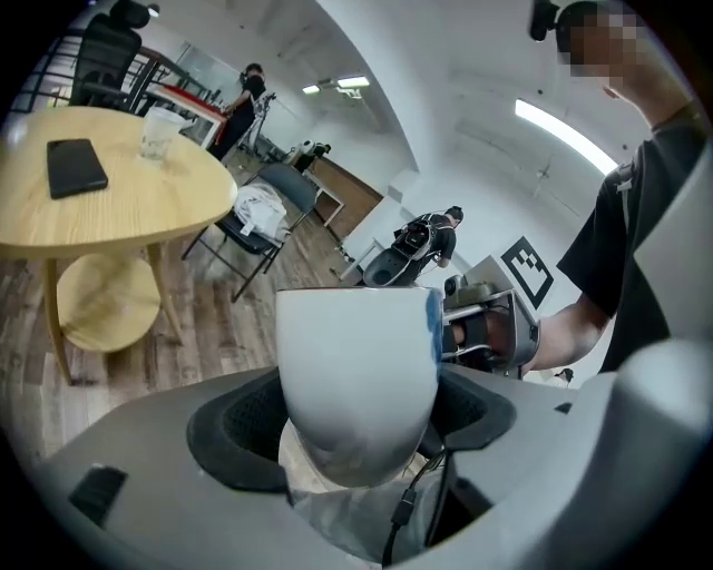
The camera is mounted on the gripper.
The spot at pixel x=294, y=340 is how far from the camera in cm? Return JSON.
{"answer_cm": 6.8}
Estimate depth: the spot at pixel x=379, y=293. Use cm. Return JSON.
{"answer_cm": 6.2}
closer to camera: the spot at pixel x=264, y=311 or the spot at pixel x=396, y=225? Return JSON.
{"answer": "spot at pixel x=264, y=311"}
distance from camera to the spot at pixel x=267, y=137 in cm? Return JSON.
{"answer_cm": 414.5}
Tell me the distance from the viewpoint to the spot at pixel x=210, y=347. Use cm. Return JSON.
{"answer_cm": 60.6}
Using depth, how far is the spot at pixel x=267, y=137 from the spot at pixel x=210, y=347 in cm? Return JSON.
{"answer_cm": 674.2}
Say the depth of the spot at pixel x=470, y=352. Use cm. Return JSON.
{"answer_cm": 11.2}
